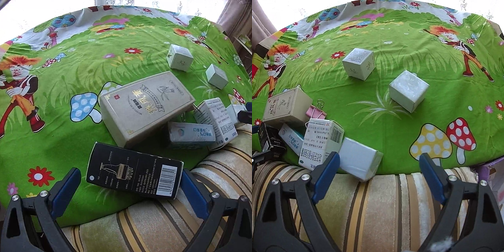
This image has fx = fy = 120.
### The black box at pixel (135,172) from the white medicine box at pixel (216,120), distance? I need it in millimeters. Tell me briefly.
They're about 126 millimetres apart.

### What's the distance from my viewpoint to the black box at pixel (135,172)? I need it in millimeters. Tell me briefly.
Close to 96 millimetres.

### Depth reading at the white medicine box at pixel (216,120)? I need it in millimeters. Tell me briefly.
125 millimetres, roughly.

